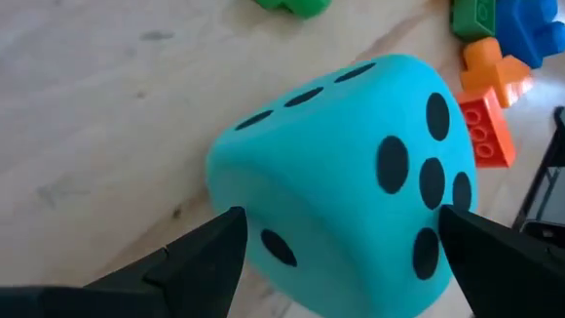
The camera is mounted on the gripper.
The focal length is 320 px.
The straight-line distance between the gripper tips and the cyan die is one inch.
